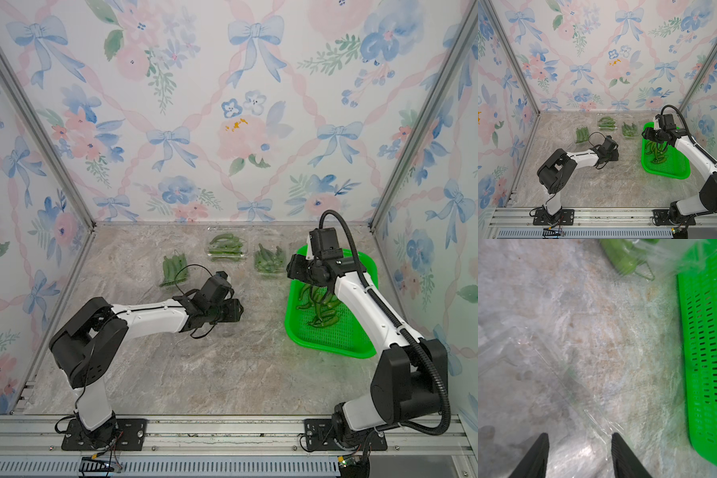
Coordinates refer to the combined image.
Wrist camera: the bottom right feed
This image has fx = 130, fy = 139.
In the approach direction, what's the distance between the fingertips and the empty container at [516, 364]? The empty container at [516, 364]: 0.038 m.
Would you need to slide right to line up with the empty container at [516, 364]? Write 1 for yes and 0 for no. 0
